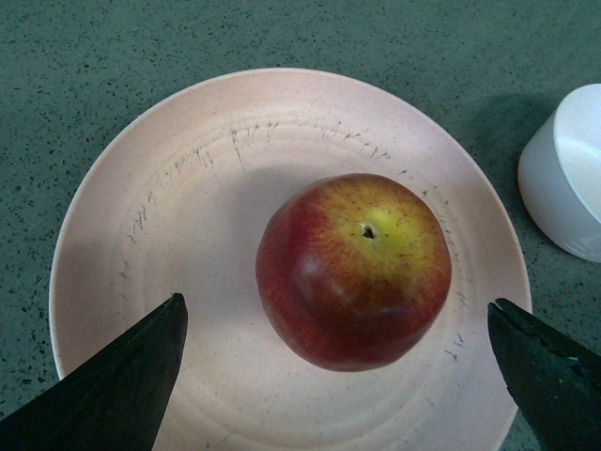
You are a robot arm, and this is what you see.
Query: I need the actual distance from the spot at 57,119 to the spot at 370,320, not the on-screen one.
Result: ~0.196 meters.
Query: Has the spot at 259,261 got more than 0.06 meters of space between it and the camera?
Result: Yes.
Query: Where along the depth axis is the spot at 416,256, counting from the camera?
Result: ~0.131 meters.
Query: Is the spot at 264,354 nearer to the point the photo was taken from than the spot at 312,114?
Result: Yes.
Query: What's the distance from my viewpoint to the spot at 57,119?
Result: ~0.202 meters.
